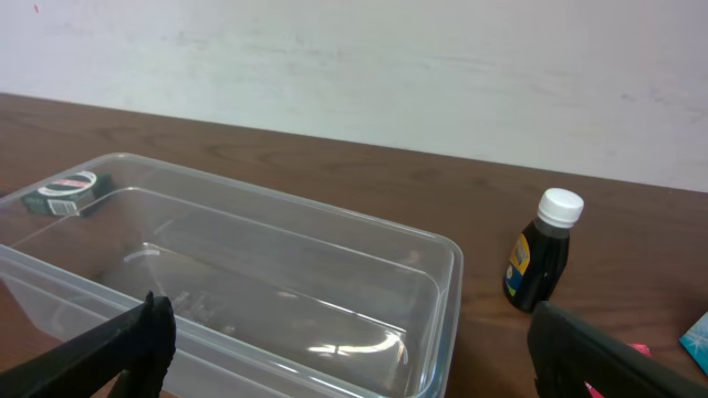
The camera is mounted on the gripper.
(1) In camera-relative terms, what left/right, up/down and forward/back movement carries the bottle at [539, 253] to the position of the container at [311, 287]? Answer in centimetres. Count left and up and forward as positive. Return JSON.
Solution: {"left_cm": 19.0, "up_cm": -3.2, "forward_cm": 1.8}
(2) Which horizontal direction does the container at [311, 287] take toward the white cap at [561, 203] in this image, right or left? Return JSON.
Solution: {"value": "right"}
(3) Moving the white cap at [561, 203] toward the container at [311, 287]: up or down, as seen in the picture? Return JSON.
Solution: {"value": "down"}
